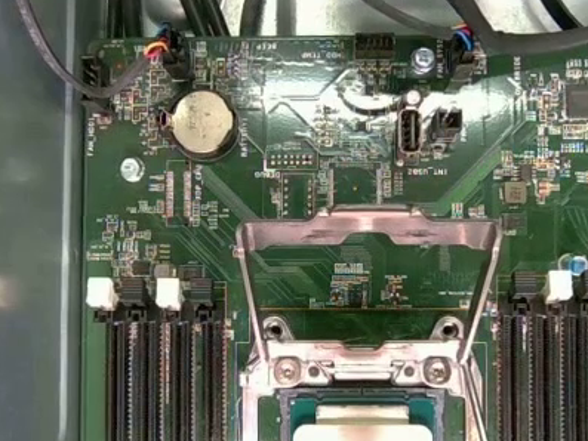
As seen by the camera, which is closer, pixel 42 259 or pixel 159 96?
pixel 42 259

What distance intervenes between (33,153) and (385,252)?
0.354 feet

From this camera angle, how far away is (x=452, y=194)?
0.187m

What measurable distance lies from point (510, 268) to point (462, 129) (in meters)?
0.048

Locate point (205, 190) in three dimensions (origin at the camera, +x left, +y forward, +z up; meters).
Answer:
(0.028, 0.194, 0.010)

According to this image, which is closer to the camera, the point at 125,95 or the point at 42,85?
the point at 42,85

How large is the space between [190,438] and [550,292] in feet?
0.390

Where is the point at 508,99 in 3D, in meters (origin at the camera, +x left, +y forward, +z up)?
(-0.070, 0.189, 0.039)

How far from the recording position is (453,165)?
0.188 meters

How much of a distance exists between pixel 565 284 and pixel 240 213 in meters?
0.102

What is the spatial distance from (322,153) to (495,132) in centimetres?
5.7

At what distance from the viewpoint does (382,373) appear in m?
0.177

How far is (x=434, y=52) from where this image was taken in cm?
19.3

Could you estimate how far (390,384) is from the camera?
6.97 inches

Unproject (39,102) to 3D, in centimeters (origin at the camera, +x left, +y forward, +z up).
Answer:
(7.3, 17.8, 3.4)

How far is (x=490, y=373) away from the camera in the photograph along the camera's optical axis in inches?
6.99

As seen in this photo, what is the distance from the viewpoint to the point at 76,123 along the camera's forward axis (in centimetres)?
19.6

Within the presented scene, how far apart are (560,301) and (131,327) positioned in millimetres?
134

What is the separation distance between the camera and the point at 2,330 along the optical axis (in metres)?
0.154

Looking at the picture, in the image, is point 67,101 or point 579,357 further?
point 67,101

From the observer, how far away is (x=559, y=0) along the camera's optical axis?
0.193m
